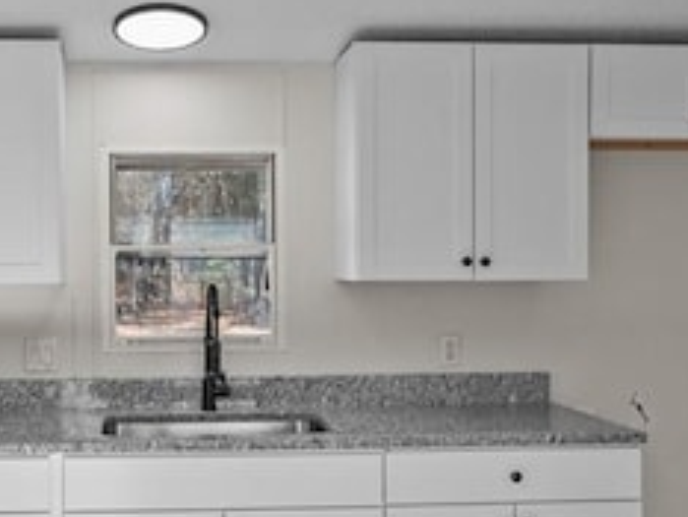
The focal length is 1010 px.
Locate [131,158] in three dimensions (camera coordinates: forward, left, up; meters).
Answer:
(3.54, 0.76, 0.36)

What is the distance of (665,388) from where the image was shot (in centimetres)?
386

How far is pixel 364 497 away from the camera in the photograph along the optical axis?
2.93 m

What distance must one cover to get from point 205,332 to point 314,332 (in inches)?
15.6

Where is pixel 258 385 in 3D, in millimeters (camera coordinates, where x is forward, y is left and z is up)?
(3562, 311, -451)

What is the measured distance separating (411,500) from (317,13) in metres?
1.49

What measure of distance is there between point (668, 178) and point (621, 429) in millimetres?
1158

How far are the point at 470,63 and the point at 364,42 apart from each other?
34cm

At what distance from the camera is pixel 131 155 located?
3.52 meters

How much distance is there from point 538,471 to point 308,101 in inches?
58.4

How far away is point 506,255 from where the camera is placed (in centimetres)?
341

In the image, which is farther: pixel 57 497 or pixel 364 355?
pixel 364 355

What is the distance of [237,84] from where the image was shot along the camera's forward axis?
11.8ft

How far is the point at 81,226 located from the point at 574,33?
5.79ft

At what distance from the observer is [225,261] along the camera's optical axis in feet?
11.8

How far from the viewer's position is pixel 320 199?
3648 mm

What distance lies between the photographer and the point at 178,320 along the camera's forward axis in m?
3.56

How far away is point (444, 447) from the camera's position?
118 inches

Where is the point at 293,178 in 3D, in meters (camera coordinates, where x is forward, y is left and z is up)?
(3.63, 0.19, 0.28)

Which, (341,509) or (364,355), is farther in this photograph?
(364,355)

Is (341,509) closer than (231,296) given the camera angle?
Yes
